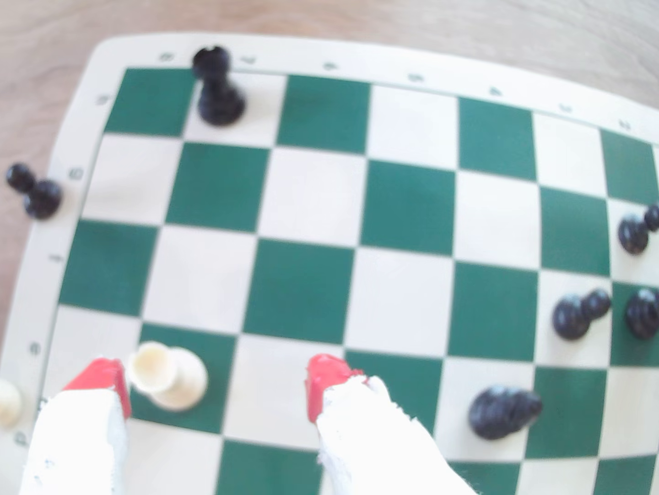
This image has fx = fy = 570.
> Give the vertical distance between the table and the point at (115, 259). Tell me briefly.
The point at (115, 259) is 0.0 in above the table.
